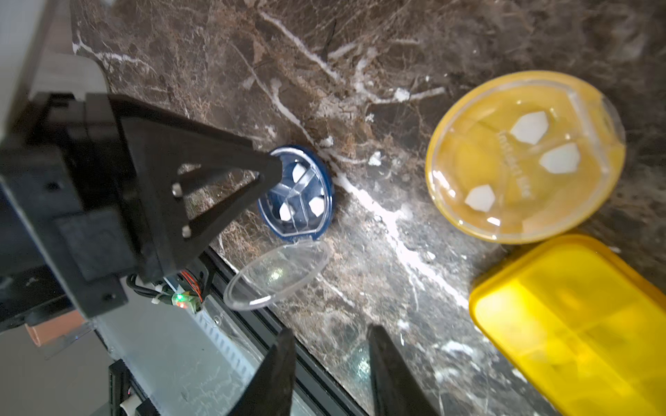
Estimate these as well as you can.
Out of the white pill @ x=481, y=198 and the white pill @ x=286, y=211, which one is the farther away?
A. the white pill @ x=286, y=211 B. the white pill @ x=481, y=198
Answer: A.
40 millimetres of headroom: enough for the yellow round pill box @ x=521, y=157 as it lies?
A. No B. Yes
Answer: B.
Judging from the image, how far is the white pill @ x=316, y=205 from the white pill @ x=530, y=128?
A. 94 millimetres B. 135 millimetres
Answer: B.
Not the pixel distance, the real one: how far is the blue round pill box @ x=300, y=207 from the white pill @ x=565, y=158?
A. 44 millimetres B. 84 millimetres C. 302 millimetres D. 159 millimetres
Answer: D.
